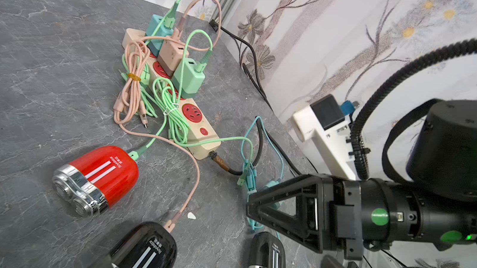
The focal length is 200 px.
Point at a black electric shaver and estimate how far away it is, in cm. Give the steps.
Location: (266, 261)
Edges: (248, 265), (285, 265)
Apparent size = 285 − 248 = 37 px
Actual size ≈ 5.1 cm
Distance from the camera = focal length × actual size / apparent size = 200 × 5.1 / 37 = 27.6 cm
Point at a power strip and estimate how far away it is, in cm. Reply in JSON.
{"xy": [201, 132], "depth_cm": 31.9}
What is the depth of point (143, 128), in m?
0.290
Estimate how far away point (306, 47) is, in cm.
55.9
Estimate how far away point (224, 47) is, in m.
0.644
